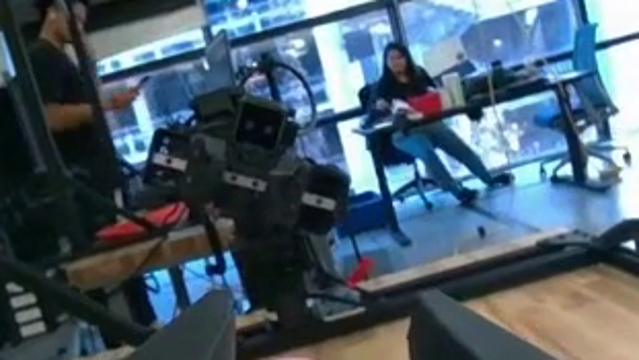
Between the surface at [611, 87] and the surface at [85, 262], the more distant from the lens is the surface at [611, 87].
In this photo, of the surface at [358, 46] and the surface at [518, 313], the more distant one is the surface at [358, 46].
Going straight from the surface at [354, 40] to the surface at [611, 87] covers 1.75 metres.
Relative to the camera, the surface at [167, 346] sits at a depth of 0.08 metres.
